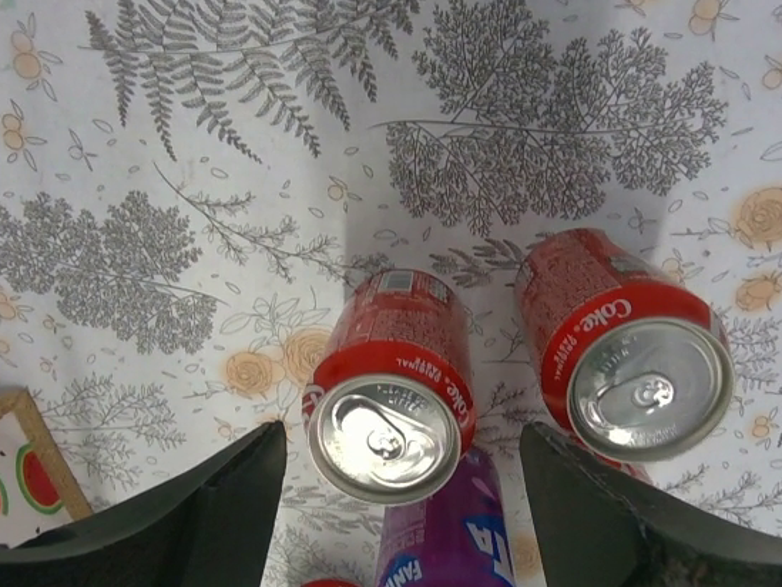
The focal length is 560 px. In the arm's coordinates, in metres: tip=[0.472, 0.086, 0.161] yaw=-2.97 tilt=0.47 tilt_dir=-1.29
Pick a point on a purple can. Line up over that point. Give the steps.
Purple can: pixel (450, 579)
Where the gripper would land: (413, 329)
Error right in the picture ~ 0.017 m
Error up in the picture ~ -0.102 m
Picture right, in the arm's axes = (cos(yaw), sin(yaw)) = (cos(-2.97), sin(-2.97)) = (-0.985, -0.171)
Picture up, in the arm's axes = (-sin(yaw), cos(yaw)) = (0.171, -0.985)
Move = error right * picture right + error up * picture up = 0.017 * (-0.985, -0.171) + (-0.102) * (0.171, -0.985) = (-0.034, 0.098) m
Goal = tip + move = (0.472, 0.086) + (-0.034, 0.098) = (0.438, 0.184) m
Distance to move = sqrt((-0.034)**2 + 0.098**2) = 0.104 m
Already lined up (within 0.02 m)? 0.104 >= 0.02, so no
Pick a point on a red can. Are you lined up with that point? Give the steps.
Red can: pixel (388, 401)
Where the gripper would land: (413, 329)
Error right in the picture ~ -0.007 m
Error up in the picture ~ -0.017 m
Picture right, in the arm's axes = (cos(yaw), sin(yaw)) = (cos(-2.97), sin(-2.97)) = (-0.985, -0.171)
Picture up, in the arm's axes = (-sin(yaw), cos(yaw)) = (0.171, -0.985)
Move = error right * picture right + error up * picture up = -0.007 * (-0.985, -0.171) + (-0.017) * (0.171, -0.985) = (0.004, 0.018) m
Goal = tip + move = (0.472, 0.086) + (0.004, 0.018) = (0.476, 0.104) m
Distance to move = sqrt(0.004**2 + 0.018**2) = 0.018 m
Lined up (within 0.02 m)? 0.018 < 0.02, so yes
